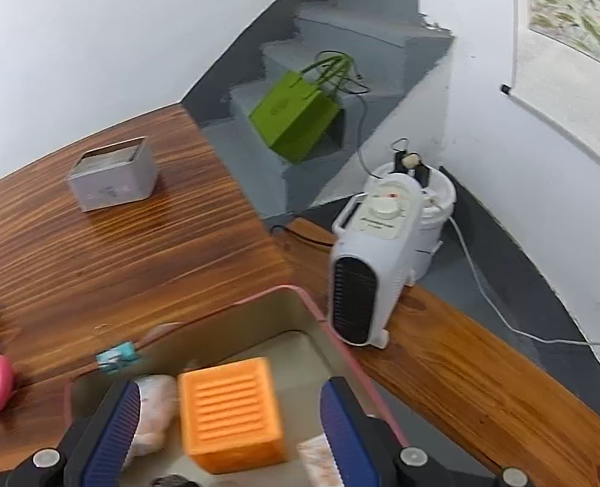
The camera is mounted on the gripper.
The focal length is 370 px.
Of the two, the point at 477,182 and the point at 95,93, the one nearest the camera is the point at 477,182.
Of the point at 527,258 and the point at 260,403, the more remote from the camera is the point at 527,258.
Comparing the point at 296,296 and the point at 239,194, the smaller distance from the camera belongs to the point at 296,296.
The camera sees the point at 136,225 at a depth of 41.6 cm.
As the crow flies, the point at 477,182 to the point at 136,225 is 117.4 cm.
